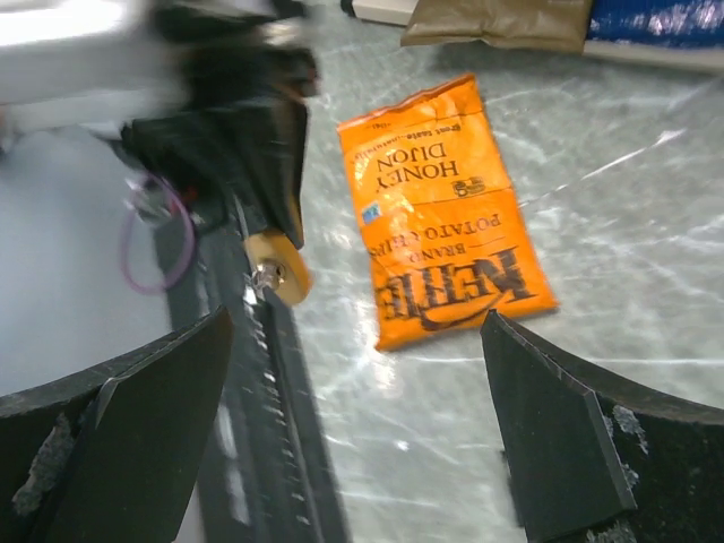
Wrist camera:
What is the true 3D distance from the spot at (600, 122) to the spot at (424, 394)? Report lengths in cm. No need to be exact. Around 32cm
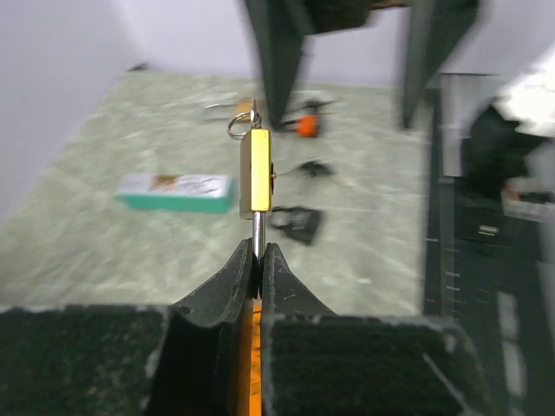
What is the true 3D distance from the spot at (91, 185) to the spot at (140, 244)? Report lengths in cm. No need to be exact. Around 19cm
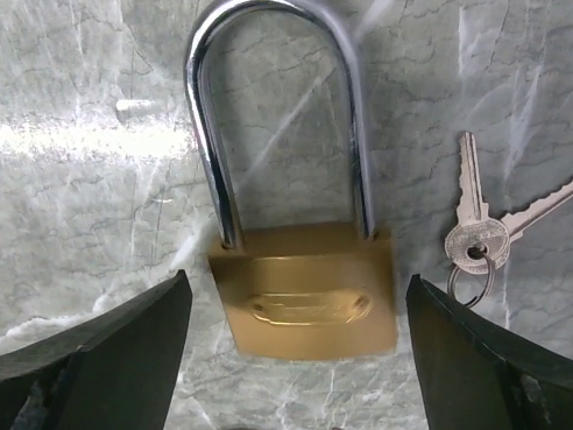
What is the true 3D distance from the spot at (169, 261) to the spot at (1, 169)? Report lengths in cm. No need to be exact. Around 6cm
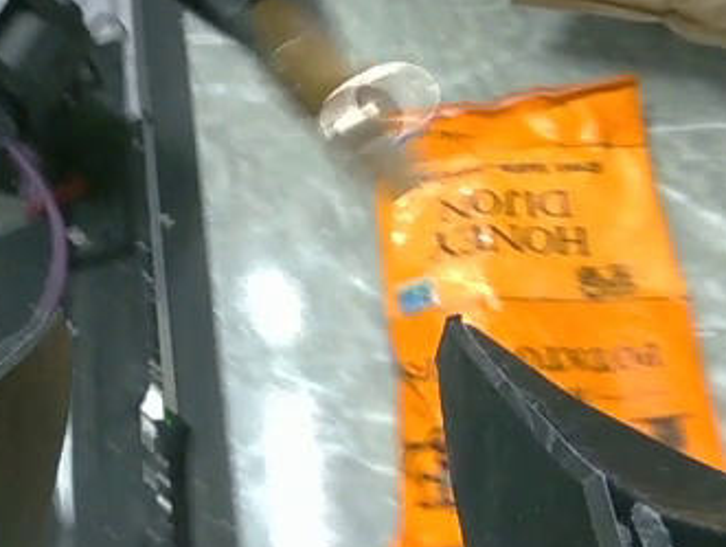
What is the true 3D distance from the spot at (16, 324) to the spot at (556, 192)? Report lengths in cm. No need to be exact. Around 36cm
